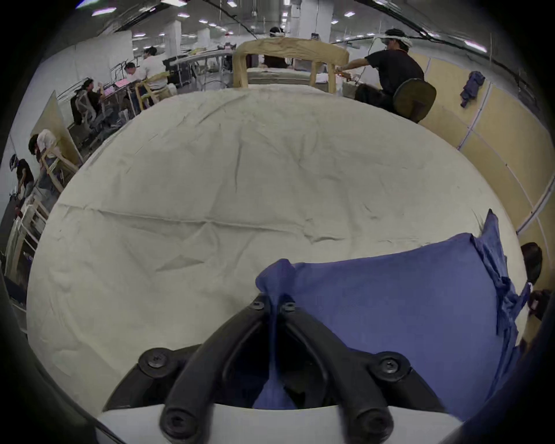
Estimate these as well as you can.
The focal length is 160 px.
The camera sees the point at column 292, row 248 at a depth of 5 in.
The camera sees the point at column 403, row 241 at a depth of 5 in.
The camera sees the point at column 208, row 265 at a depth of 5 in.
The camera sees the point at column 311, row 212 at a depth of 6 in.
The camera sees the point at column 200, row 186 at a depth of 6 in.
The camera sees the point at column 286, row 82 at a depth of 45 in.
